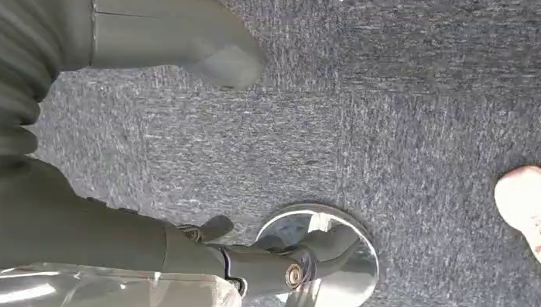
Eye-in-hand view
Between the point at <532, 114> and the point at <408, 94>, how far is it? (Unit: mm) Roughly 210 millimetres in a straight line.
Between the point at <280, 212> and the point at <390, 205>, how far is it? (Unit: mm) Roughly 244 millimetres in a straight line.
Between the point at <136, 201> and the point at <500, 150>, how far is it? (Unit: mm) Roughly 862 millimetres in a straight line.
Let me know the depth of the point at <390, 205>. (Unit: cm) The camera is 72.4 centimetres from the point at <390, 205>.
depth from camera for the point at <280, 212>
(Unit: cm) That's 78.2 centimetres.
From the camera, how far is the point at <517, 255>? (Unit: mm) 685 millimetres from the camera.
